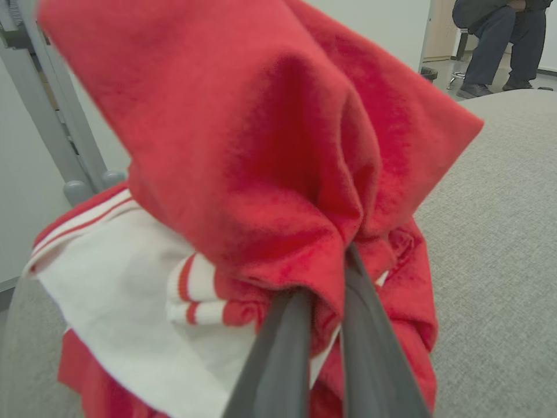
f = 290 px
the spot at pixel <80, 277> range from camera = 0.117 meters
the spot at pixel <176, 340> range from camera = 0.104 meters
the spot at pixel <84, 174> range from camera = 0.588 meters
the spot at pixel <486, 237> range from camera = 0.187 meters
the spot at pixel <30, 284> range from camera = 0.235 meters
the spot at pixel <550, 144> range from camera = 0.302 meters
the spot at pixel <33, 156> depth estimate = 0.538 meters
